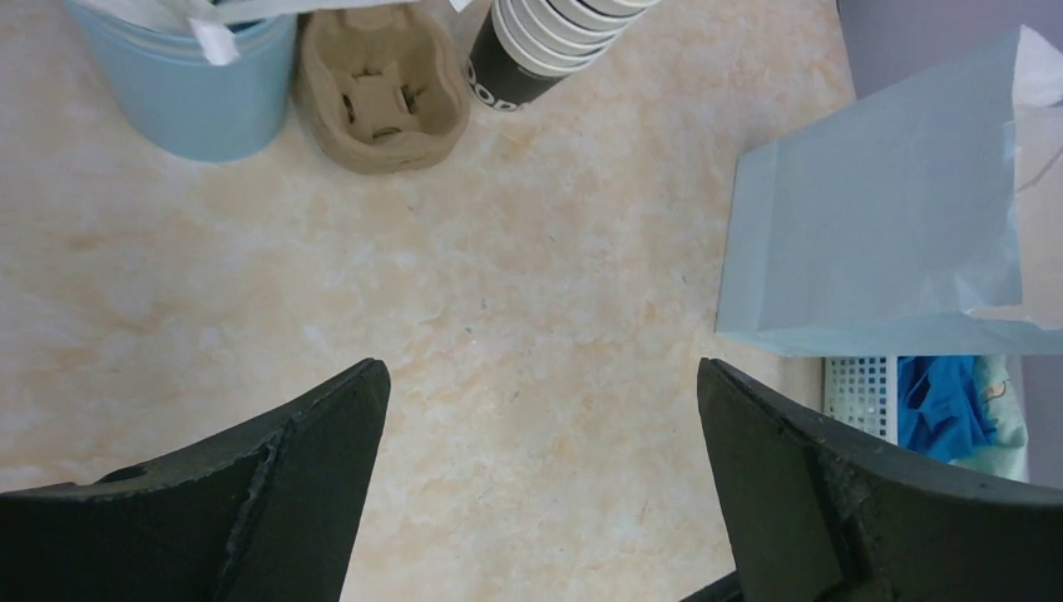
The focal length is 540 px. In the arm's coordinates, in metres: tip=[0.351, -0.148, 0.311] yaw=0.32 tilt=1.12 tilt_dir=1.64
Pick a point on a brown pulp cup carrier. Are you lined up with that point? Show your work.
Brown pulp cup carrier: pixel (381, 82)
Where the gripper would land if it went straight down: (364, 391)
Gap right in the image ≈ -0.009 m, after correcting for the viewing angle (in raw pixels, the point is right of the landing spot)
Gap up in the image ≈ 0.226 m
Image right, in the arm's axes = (cos(yaw), sin(yaw)) = (cos(0.32), sin(0.32)) = (0.949, 0.315)
Image up, in the arm's axes = (-sin(yaw), cos(yaw)) = (-0.315, 0.949)
Move = gap right × image right + gap up × image up = -0.009 × (0.949, 0.315) + 0.226 × (-0.315, 0.949) = (-0.080, 0.212) m
Goal = tip + move = (0.351, -0.148) + (-0.080, 0.212) = (0.271, 0.064) m
Distance to move = √((-0.080)² + 0.212²) = 0.227 m
Lined up (within 0.02 m)? 0.227 ≥ 0.02, so no
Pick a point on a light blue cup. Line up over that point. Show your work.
Light blue cup: pixel (208, 109)
Where the gripper would land if it went straight down: (364, 391)
Gap right in the image ≈ -0.110 m
Gap up in the image ≈ 0.154 m
Image right, in the arm's axes = (cos(yaw), sin(yaw)) = (cos(0.32), sin(0.32)) = (0.949, 0.315)
Image up, in the arm's axes = (-sin(yaw), cos(yaw)) = (-0.315, 0.949)
Move = gap right × image right + gap up × image up = -0.110 × (0.949, 0.315) + 0.154 × (-0.315, 0.949) = (-0.153, 0.111) m
Goal = tip + move = (0.351, -0.148) + (-0.153, 0.111) = (0.198, -0.037) m
Distance to move = √((-0.153)² + 0.111²) = 0.189 m
Lined up already (within 0.02 m)? 0.189 ≥ 0.02, so no
